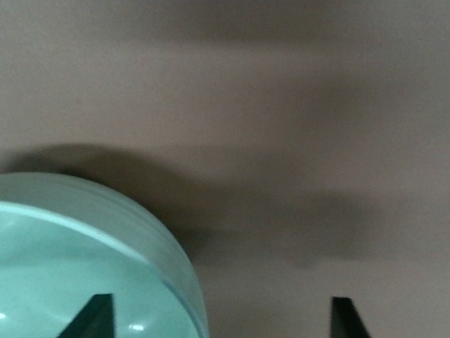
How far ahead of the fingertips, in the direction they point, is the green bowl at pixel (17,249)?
That'd be 2 centimeters.

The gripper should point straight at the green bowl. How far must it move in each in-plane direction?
Just 9 centimeters left and 2 centimeters up.

